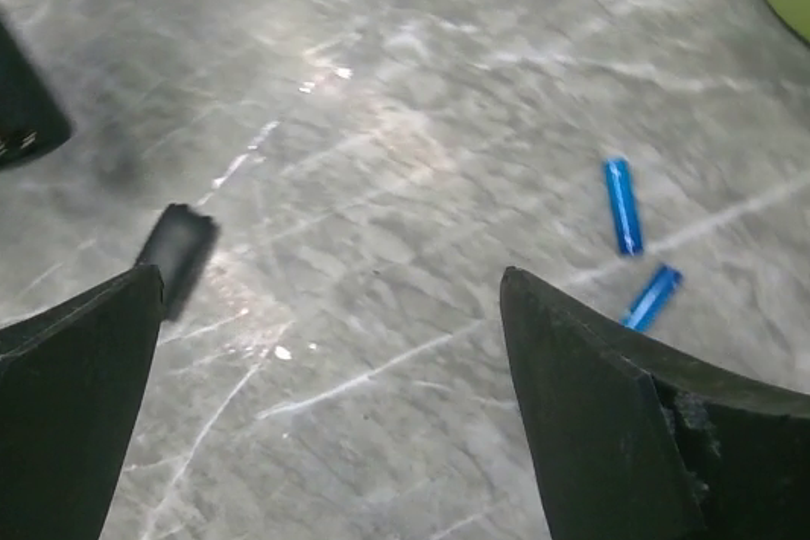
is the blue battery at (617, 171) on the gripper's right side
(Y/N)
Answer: Y
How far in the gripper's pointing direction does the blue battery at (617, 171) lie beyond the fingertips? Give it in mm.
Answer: ~102 millimetres
